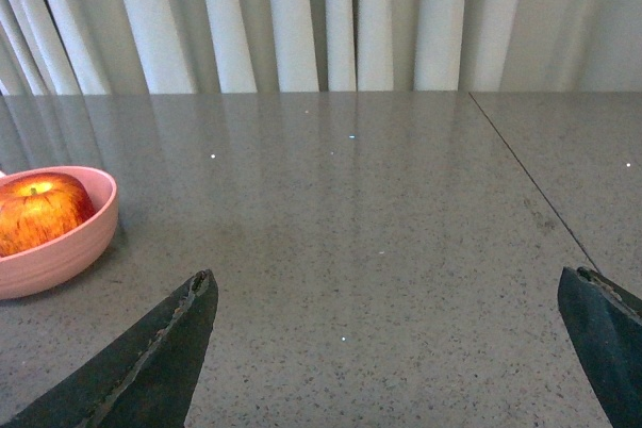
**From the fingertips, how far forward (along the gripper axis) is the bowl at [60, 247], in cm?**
That'd be 15.6 centimeters.

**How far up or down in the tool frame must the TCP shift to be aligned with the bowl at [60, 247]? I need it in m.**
Move 0.116 meters down.

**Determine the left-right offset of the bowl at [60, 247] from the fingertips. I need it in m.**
0.206 meters to the left.

